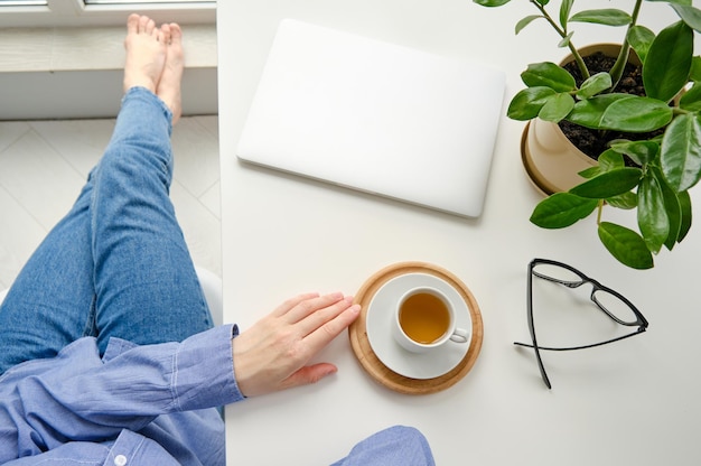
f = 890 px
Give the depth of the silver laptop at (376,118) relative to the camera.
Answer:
I'd say 44.6 inches.
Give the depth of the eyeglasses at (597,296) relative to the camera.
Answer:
I'd say 43.6 inches.
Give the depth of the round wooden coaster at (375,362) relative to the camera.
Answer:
I'd say 41.5 inches.
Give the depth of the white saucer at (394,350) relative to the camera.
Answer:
I'd say 41.4 inches.
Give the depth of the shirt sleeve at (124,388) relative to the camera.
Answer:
I'd say 42.1 inches.
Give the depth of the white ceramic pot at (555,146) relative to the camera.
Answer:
I'd say 41.1 inches.
